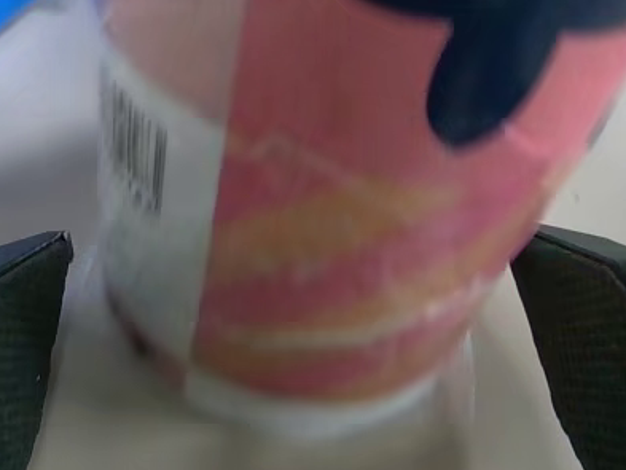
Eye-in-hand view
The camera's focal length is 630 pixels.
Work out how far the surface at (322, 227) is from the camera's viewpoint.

About 6.1 cm

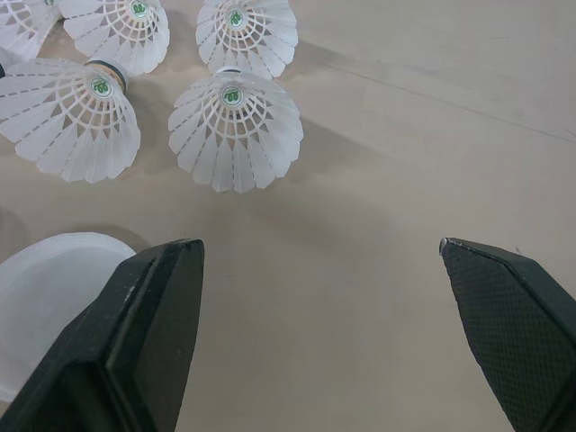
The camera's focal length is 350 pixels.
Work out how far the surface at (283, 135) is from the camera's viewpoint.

About 18.1 cm

